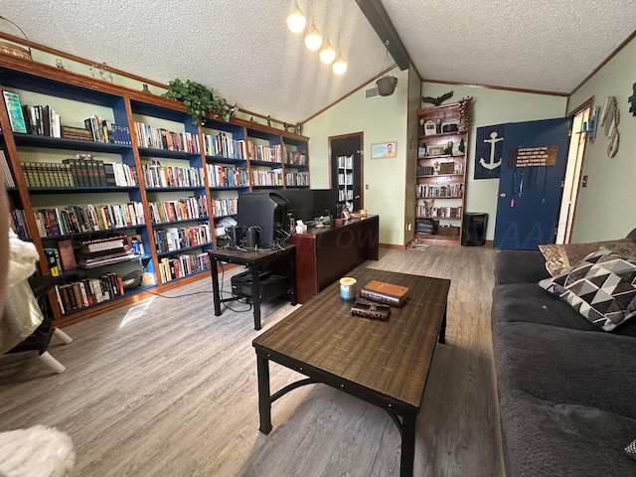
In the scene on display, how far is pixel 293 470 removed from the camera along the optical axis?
44.4 inches

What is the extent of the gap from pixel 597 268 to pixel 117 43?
3.71m

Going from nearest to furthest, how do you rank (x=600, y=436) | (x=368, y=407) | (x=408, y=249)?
(x=600, y=436), (x=368, y=407), (x=408, y=249)

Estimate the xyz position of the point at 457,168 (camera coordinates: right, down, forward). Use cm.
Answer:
(231, -116, 453)

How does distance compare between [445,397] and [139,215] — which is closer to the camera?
[445,397]

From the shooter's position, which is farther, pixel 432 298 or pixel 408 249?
pixel 408 249

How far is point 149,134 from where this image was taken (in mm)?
2752

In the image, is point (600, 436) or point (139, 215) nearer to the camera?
point (600, 436)

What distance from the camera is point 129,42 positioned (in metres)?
2.34

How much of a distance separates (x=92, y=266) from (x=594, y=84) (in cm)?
521

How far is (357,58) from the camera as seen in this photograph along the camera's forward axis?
3.65 meters

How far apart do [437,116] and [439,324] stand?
4284mm

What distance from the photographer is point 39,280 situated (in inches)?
70.6

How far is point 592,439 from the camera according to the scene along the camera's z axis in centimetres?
78

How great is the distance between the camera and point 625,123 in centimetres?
219

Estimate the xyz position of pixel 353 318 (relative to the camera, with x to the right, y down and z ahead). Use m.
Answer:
(0.18, 0.40, 1.36)

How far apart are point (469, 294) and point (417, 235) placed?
95.2 inches

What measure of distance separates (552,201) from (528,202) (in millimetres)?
268

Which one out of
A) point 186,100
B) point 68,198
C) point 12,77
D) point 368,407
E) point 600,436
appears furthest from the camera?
point 186,100

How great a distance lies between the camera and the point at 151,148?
2746 mm

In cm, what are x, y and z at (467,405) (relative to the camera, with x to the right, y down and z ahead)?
(75, 84, 138)

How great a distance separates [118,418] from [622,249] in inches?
109

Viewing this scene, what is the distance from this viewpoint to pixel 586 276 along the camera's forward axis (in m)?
1.40
